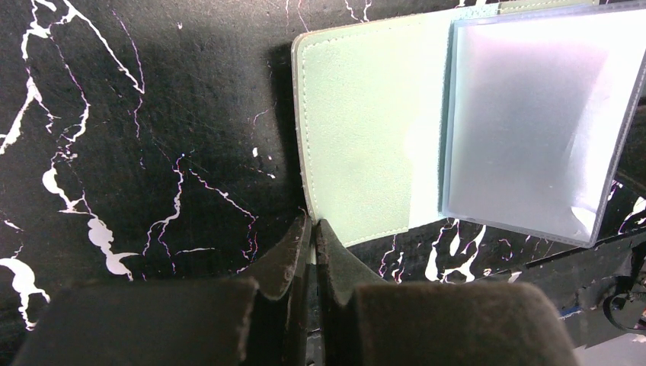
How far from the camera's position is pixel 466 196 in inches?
6.56

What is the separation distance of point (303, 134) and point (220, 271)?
7.6 centimetres

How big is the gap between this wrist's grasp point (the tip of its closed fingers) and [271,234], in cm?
2.1

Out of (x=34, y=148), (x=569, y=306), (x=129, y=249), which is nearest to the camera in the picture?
(x=34, y=148)

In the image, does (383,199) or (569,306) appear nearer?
(383,199)

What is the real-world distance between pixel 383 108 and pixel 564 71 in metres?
0.067

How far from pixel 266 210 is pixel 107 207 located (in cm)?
6.3

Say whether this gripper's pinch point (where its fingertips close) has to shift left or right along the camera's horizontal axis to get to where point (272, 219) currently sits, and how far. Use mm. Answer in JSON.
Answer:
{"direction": "left", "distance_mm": 18}

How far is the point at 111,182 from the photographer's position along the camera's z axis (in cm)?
12.5

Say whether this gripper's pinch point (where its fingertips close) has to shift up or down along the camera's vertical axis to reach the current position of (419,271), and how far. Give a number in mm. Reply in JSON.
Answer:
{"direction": "down", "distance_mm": 33}

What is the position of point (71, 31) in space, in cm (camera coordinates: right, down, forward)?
(-7.8, -4.9, 10.4)

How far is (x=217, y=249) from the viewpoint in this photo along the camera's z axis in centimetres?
15.1

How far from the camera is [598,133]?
0.396ft

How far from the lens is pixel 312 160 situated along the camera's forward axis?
0.463 ft

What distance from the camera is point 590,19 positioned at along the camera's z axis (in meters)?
0.109

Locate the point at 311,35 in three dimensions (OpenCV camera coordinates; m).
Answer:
(-0.002, -0.055, 0.119)

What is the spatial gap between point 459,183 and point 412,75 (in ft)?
0.200

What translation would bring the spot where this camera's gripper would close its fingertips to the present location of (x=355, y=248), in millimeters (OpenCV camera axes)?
(23, 15, 26)

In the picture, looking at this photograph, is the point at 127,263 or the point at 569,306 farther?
the point at 569,306

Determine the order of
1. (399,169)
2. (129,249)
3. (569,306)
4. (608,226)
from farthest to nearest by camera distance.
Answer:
(569,306) → (608,226) → (399,169) → (129,249)

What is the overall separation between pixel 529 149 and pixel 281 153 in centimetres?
10.6

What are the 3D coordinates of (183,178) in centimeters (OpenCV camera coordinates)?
(-5.4, -0.3, 13.3)

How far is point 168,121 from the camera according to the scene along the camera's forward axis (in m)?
0.123

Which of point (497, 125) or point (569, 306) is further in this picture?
point (569, 306)

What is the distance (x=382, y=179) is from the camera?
0.520ft

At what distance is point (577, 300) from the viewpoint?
0.271 metres

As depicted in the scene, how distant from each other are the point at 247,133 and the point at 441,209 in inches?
4.44
